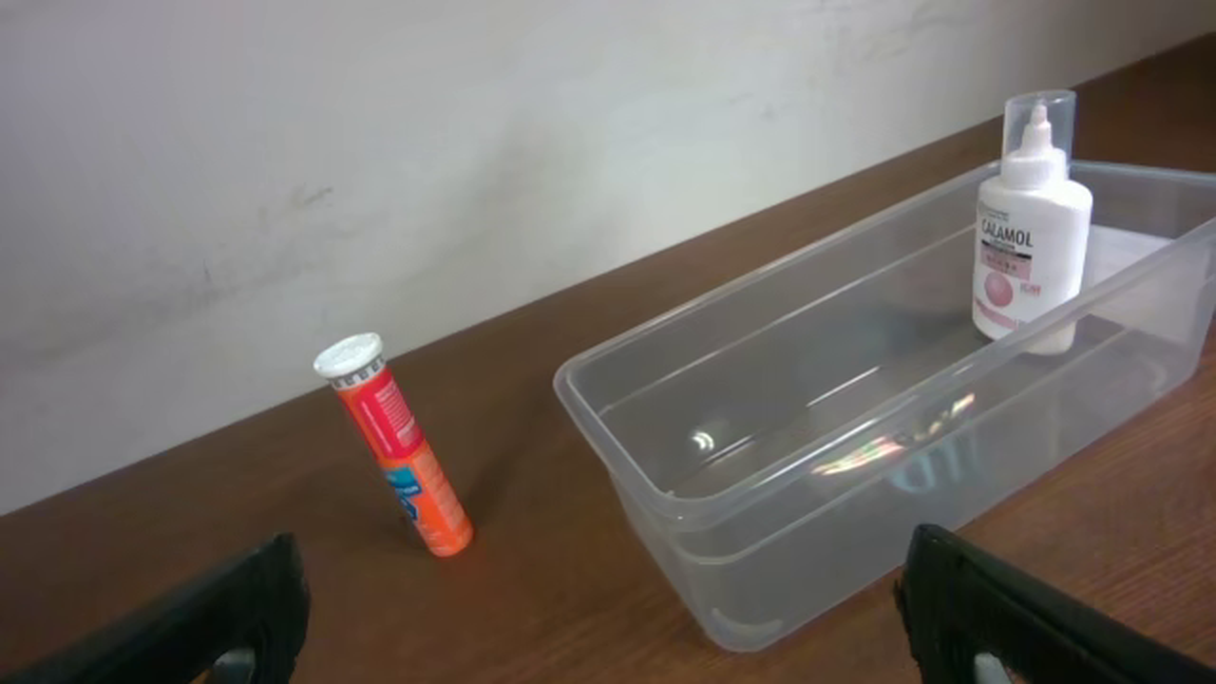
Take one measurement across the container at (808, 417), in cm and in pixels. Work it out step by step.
Physical size: about 15.2 cm
Opposite edges: (854, 227), (1004, 496)
Apparent size = sqrt((1004 - 854)^2 + (496 - 227)^2) = 308 px
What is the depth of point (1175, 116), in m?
0.596
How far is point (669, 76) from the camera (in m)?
0.591
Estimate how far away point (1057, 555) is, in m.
0.257
